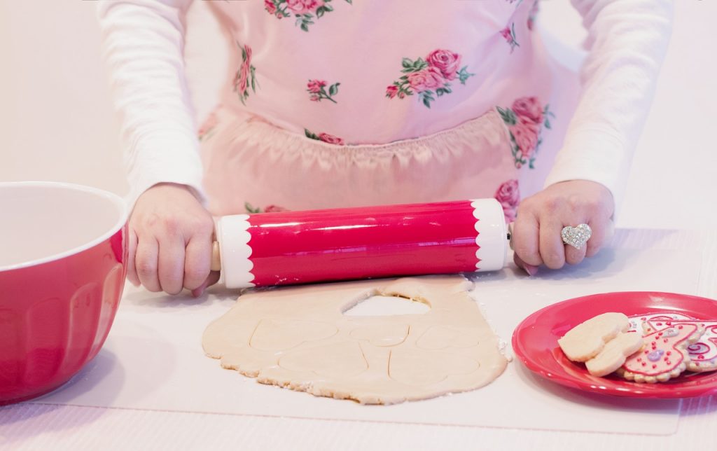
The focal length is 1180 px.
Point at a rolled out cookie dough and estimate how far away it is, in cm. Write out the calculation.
Location: (360, 342)
Opposite edges: (203, 338), (498, 344)
Size in pixels = sqrt((498 - 203)^2 + (344 - 338)^2) = 295 px
Real size: about 22.8 cm
Distance from the camera = focal length * real size / size in pixels = 1180 * 22.8 / 295 = 91.2 cm
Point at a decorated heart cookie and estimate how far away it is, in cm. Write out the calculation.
Location: (662, 354)
Opposite edges: (626, 379), (702, 327)
Size in pixels = sqrt((702 - 626)^2 + (379 - 327)^2) = 92 px
Real size: about 6.4 cm
Distance from the camera = focal length * real size / size in pixels = 1180 * 6.4 / 92 = 82.1 cm
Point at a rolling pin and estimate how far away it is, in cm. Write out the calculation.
Location: (360, 244)
Opposite edges: (213, 252), (508, 233)
Size in pixels = sqrt((508 - 213)^2 + (252 - 233)^2) = 296 px
Real size: about 25.7 cm
Distance from the camera = focal length * real size / size in pixels = 1180 * 25.7 / 296 = 102.5 cm
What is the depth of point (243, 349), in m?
0.911
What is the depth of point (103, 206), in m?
0.896
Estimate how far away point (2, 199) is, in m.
0.904
